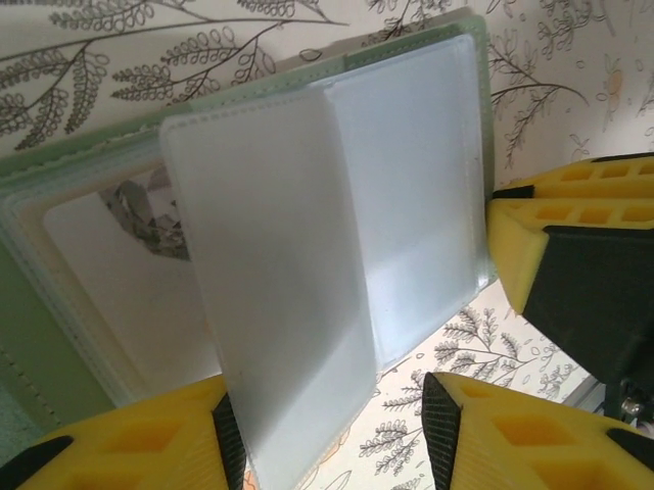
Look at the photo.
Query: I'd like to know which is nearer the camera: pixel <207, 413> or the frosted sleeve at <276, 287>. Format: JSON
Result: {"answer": "pixel <207, 413>"}
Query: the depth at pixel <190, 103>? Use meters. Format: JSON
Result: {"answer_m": 0.092}
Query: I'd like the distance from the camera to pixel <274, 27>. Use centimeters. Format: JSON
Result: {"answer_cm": 9.8}
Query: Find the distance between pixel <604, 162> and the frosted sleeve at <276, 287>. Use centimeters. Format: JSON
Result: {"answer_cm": 13.0}
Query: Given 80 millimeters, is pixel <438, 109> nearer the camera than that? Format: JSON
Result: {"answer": false}
